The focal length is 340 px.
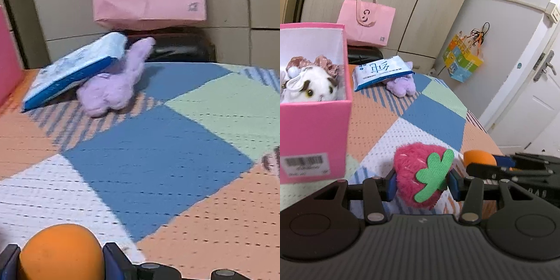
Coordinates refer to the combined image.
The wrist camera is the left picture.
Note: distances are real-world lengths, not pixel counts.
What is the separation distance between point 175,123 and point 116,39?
12.3cm

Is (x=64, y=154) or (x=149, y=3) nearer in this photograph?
(x=64, y=154)

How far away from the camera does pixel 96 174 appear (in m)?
0.264

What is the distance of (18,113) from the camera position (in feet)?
1.207

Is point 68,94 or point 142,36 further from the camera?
point 142,36

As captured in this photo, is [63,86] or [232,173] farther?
[63,86]

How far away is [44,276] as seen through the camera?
0.115 meters

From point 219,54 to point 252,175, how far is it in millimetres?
924

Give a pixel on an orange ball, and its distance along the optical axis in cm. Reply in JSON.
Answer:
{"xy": [61, 268], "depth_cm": 11.7}

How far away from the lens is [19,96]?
15.98 inches

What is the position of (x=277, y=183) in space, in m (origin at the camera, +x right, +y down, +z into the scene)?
(0.105, 0.029, 0.242)

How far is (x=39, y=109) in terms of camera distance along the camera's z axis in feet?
1.207

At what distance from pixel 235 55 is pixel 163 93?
2.702ft

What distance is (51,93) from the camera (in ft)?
1.182

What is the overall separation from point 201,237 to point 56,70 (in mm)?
255

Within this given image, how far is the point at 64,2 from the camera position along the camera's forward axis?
3.441ft

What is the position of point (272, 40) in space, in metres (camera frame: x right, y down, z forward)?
(0.452, -0.332, 1.044)

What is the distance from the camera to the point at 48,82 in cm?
35.4
